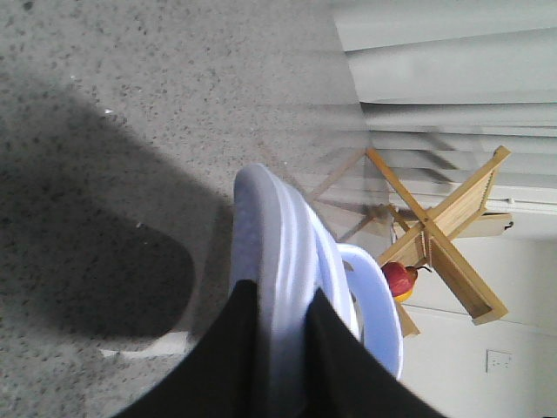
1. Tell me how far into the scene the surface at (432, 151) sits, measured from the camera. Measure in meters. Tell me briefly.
The depth of the surface at (432, 151) is 1.017 meters.
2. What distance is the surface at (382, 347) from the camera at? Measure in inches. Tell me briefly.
Seen from the camera, the surface at (382, 347) lies at a depth of 8.9 inches.
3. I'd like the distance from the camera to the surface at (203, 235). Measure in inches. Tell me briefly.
The surface at (203, 235) has a depth from the camera of 12.1 inches.
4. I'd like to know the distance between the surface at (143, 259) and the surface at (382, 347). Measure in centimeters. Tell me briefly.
The estimated distance from the surface at (382, 347) to the surface at (143, 259) is 14.0 centimeters.
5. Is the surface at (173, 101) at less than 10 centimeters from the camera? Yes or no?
no
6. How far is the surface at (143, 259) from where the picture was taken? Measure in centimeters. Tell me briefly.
The depth of the surface at (143, 259) is 24.6 centimeters.
